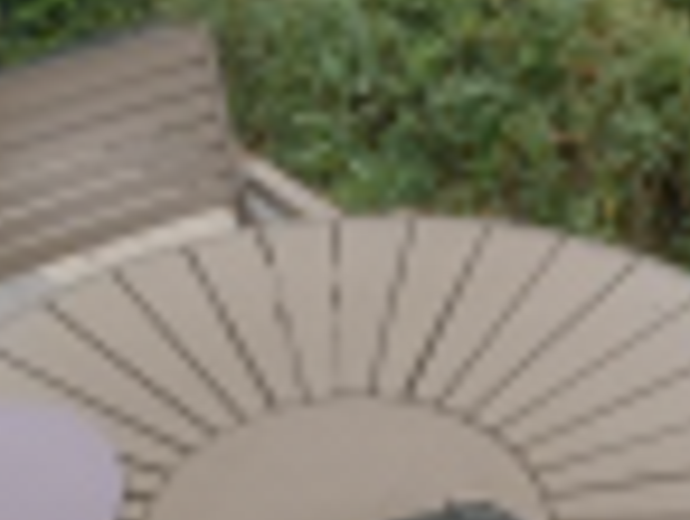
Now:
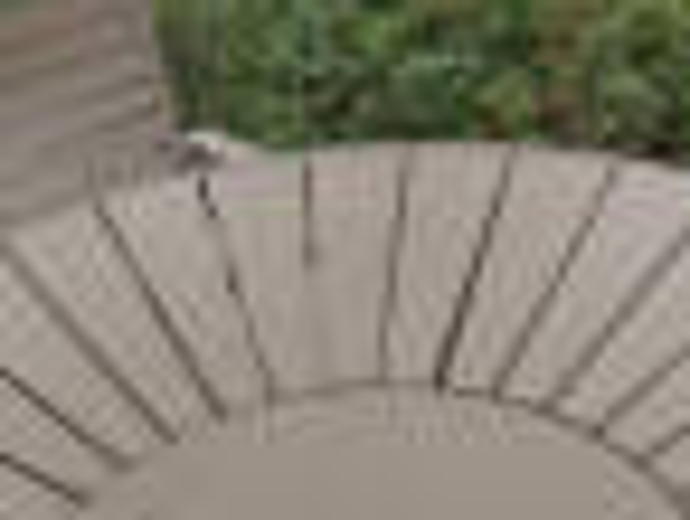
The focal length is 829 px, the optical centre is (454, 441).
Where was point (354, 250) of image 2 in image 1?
[366, 300]
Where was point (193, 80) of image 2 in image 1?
[249, 88]
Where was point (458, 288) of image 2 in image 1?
[430, 332]
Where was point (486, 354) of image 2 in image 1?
[442, 376]
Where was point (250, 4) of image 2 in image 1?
[304, 22]
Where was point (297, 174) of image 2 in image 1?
[330, 235]
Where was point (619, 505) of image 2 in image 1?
[500, 473]
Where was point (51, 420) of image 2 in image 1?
[167, 402]
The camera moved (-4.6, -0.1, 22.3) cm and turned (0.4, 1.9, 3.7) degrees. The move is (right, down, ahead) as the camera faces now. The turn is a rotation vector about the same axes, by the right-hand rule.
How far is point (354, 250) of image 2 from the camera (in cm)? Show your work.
Same point in image 1: (366, 300)
Lens distortion: small
Without the rotation = (366, 300) rotated by (-0.4, -1.9, -3.7) degrees = (329, 312)
Shift in y = 312 − 250 = 62 px
Pixels from centre = 312 − 441 = -129 px
Depth = (focal length × move down − pixels from centre × move ahead) / shift = (829 × (-0.1) − (-129) × 22.3) / 62 = (-82.9 − (-2876.7)) / 62 = 2793.8 / 62 = 45.1 cm
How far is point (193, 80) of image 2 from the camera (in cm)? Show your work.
Same point in image 1: (249, 88)
Lens distortion: too large to triangulate
Depth ≈ 237.7 cm
